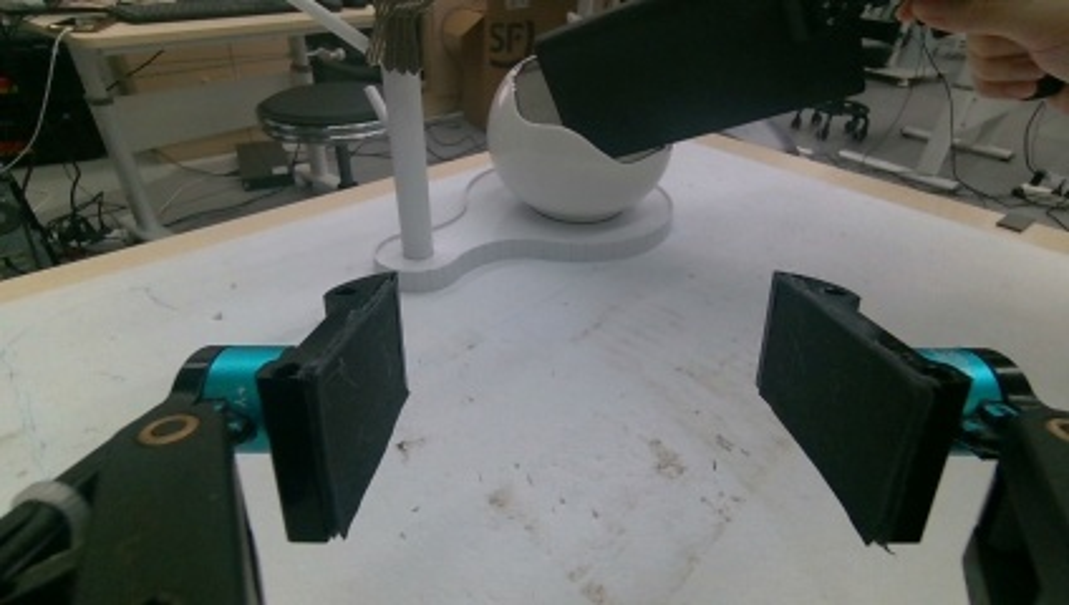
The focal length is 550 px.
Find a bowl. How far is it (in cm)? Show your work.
Position in the image: (576, 172)
Opposite edges: (493, 108), (637, 201)
Apparent span = sqrt((637 - 493)^2 + (201 - 108)^2) = 171 px
True span: about 11.8 cm
Distance from the camera = focal length * true span / apparent span = 550 * 11.8 / 171 = 38.0 cm
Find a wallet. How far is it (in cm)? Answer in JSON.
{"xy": [707, 64], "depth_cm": 30.7}
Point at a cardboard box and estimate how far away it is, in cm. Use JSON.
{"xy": [505, 44], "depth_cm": 248.3}
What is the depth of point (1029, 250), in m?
0.431
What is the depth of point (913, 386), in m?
0.068
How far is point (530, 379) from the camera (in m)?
0.282
